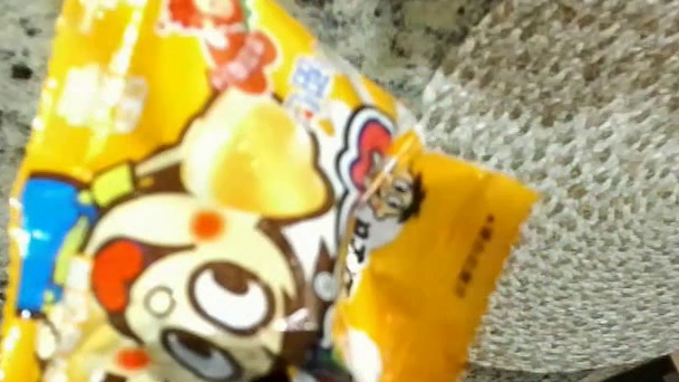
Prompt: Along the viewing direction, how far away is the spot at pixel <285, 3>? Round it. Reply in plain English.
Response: From the viewpoint of this photo, the spot at pixel <285, 3> is 0.27 metres away.

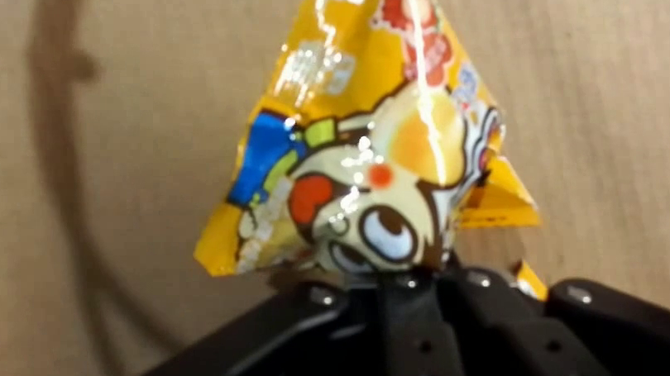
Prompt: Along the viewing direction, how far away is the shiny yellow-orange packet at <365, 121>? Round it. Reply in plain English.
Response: From the viewpoint of this photo, the shiny yellow-orange packet at <365, 121> is 0.12 metres away.

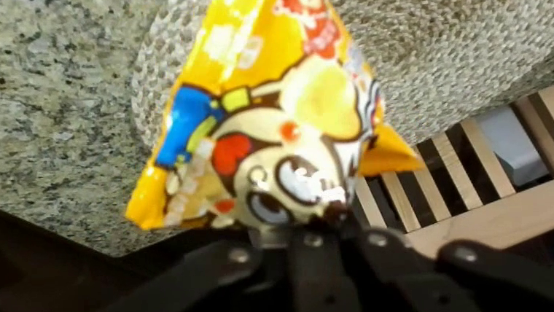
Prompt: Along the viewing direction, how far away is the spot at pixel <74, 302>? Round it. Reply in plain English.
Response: From the viewpoint of this photo, the spot at pixel <74, 302> is 2.15 metres away.

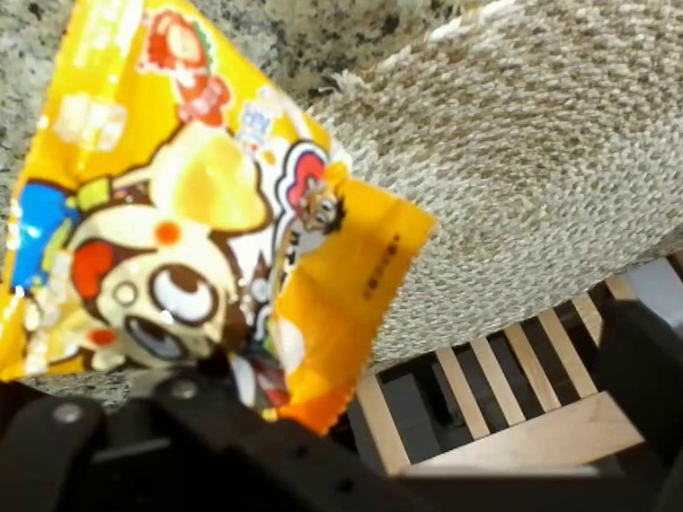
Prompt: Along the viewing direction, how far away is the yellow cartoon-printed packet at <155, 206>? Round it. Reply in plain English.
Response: From the viewpoint of this photo, the yellow cartoon-printed packet at <155, 206> is 0.13 metres away.

